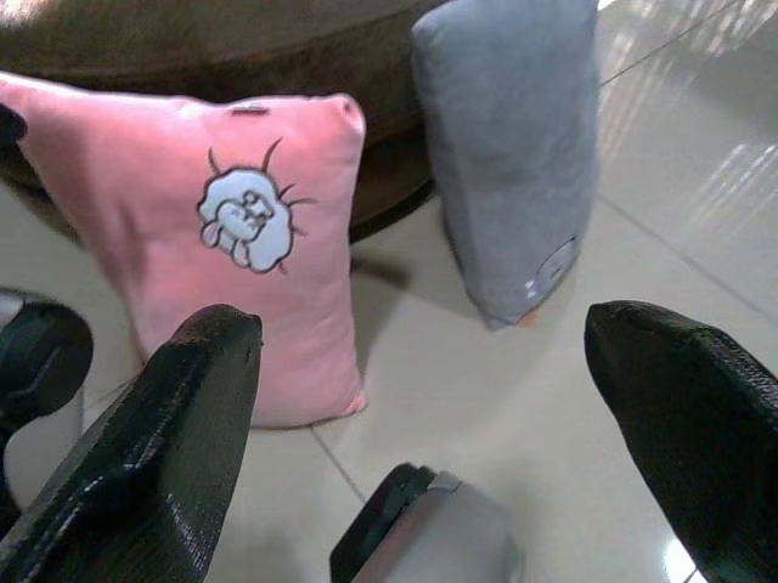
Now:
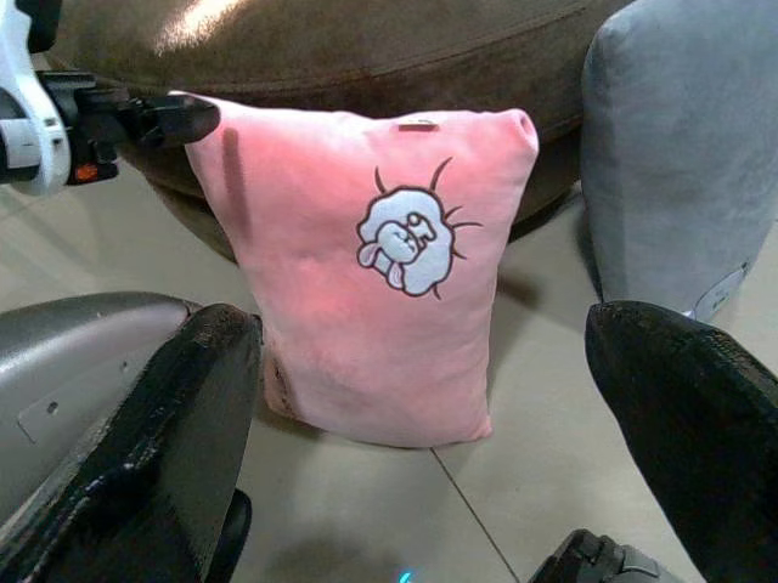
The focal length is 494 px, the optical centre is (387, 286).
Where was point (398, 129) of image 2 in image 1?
[231, 113]
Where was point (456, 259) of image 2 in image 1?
[296, 235]
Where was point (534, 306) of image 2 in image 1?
[405, 287]
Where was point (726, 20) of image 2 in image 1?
[519, 21]
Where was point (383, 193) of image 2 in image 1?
[218, 174]
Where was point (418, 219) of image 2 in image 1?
[255, 197]
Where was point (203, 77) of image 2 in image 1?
[31, 59]
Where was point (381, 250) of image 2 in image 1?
[223, 229]
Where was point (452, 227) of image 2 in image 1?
[288, 205]
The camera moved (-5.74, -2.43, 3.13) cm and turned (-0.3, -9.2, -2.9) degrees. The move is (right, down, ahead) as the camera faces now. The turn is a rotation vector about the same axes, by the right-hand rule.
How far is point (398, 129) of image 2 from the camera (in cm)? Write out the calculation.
In image 1: (231, 113)
Lens distortion: small
Without the rotation = (231, 113) rotated by (0.3, 9.2, 2.9) degrees = (323, 111)
Parallax in x = 323 - 398 = -75 px
Pixels from centre = 323 - 387 = -64 px
Depth = (focal length × move right - pixels from centre × move ahead) / parallax = (494 × (-5.74) - (-64) × 3.13) / (-75) = (-2835.56 - (-200.32)) / (-75) = -2635.24 / (-75) = 35.1 cm
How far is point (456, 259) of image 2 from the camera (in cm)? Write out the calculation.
In image 1: (296, 235)
Lens distortion: small
Without the rotation = (296, 235) rotated by (0.3, 9.2, 2.9) degrees = (379, 231)
Parallax in x = 379 - 456 = -77 px
Pixels from centre = 379 - 387 = -8 px
Depth = (focal length × move right - pixels from centre × move ahead) / parallax = (494 × (-5.74) - (-8) × 3.13) / (-77) = (-2835.56 - (-25.04)) / (-77) = -2810.52 / (-77) = 36.5 cm
